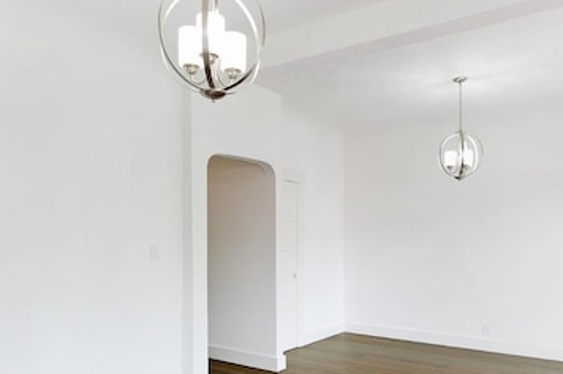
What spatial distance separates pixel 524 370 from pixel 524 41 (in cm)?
324

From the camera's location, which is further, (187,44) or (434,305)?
(434,305)

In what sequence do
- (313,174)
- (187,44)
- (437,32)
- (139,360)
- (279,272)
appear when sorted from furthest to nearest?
1. (313,174)
2. (279,272)
3. (139,360)
4. (437,32)
5. (187,44)

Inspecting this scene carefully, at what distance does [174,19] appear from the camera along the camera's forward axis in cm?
354

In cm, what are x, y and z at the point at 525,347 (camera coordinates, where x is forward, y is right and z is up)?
(537, 276, -182)

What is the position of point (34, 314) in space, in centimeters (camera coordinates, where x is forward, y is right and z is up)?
(330, -159, -84)

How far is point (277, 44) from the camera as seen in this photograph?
3806 mm

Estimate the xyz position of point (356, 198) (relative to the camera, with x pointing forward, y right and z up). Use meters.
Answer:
(6.93, 1.05, -0.17)

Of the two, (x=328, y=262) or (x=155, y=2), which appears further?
(x=328, y=262)

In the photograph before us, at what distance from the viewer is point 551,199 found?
212 inches

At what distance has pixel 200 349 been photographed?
425 centimetres

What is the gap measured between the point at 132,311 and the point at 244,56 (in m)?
2.59

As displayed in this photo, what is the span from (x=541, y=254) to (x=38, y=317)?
16.2 ft

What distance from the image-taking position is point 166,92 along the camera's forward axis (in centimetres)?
430

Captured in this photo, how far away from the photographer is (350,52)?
3.50 meters

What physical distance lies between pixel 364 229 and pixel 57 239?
4261 mm

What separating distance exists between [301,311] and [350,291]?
107cm

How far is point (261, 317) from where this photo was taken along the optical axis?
5186 mm

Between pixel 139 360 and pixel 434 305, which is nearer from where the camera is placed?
pixel 139 360

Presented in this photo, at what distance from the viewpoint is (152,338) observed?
13.3 ft

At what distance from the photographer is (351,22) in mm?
3387

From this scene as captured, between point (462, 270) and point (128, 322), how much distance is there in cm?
394

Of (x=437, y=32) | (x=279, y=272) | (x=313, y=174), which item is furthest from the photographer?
(x=313, y=174)
